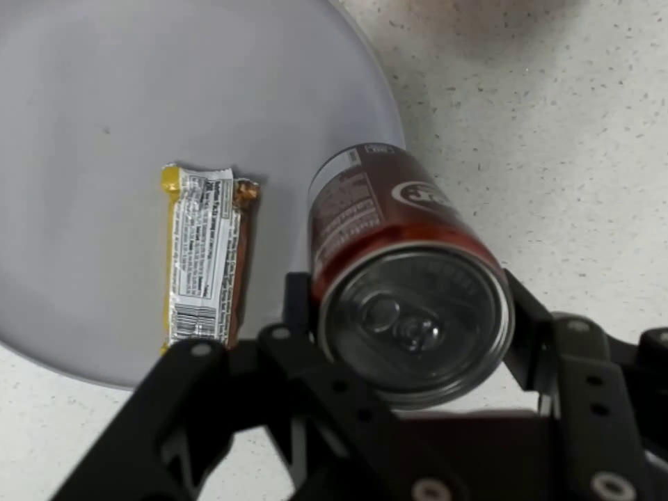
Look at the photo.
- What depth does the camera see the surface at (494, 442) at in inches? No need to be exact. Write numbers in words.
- four inches
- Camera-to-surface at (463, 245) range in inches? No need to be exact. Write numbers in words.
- six inches
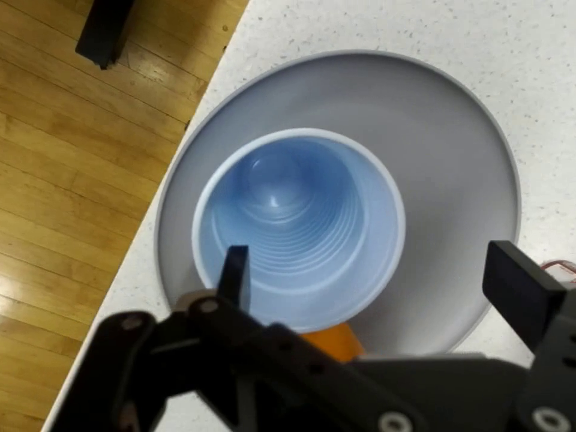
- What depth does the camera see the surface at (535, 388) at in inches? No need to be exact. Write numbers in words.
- three inches
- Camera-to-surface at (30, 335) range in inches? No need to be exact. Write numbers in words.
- forty-nine inches
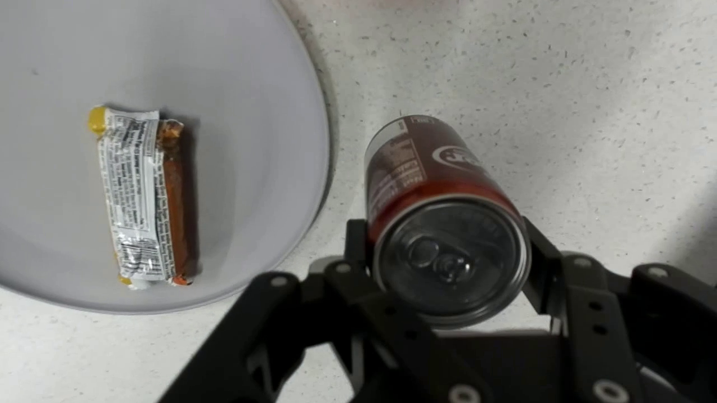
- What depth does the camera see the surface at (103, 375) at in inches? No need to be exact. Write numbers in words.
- fourteen inches
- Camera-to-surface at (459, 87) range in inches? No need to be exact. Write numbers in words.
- ten inches
